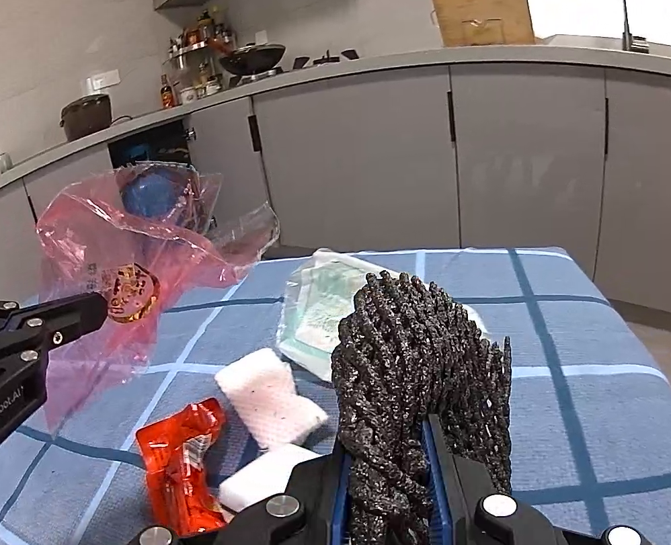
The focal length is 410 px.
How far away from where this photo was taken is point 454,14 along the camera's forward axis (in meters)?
1.259

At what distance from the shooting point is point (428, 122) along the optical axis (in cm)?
113.6

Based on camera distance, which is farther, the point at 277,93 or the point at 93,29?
the point at 93,29

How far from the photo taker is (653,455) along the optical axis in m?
0.172

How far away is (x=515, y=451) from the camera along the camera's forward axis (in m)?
0.211

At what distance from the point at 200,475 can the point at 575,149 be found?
1072 millimetres

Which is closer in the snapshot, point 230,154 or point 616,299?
point 616,299

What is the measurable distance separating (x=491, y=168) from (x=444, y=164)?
0.467 ft

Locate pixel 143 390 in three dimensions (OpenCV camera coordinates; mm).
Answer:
(-172, 97, 328)

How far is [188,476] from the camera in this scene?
0.217 m

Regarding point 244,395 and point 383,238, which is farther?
point 383,238

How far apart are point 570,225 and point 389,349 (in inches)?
42.80

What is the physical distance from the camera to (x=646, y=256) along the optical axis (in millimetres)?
885

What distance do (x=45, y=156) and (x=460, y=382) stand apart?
168.8 cm

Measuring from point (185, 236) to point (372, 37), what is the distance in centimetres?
182.8

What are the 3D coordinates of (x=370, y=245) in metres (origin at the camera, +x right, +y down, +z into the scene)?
(0.121, -0.096, 1.469)

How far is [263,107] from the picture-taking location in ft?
4.889

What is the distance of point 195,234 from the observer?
0.621 feet

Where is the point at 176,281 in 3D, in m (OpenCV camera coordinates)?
(-0.080, 0.003, 0.199)

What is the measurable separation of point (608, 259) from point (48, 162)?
190.9 centimetres

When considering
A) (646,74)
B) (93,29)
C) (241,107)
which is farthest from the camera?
(93,29)

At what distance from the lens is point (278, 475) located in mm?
187

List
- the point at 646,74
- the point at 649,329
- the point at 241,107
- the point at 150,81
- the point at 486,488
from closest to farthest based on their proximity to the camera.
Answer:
the point at 486,488 → the point at 646,74 → the point at 649,329 → the point at 241,107 → the point at 150,81
